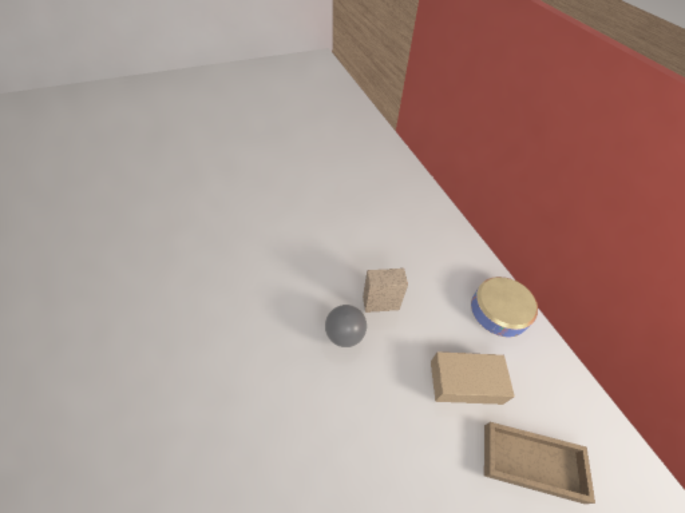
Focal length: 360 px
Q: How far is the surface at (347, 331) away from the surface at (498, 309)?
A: 216 mm.
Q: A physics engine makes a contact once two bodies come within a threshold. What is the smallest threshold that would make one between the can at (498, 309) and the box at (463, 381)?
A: 43 mm.
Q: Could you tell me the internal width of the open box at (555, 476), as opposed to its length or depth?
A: 45 mm.
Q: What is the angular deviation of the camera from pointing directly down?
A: 37°.
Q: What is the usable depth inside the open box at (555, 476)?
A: 15 mm.
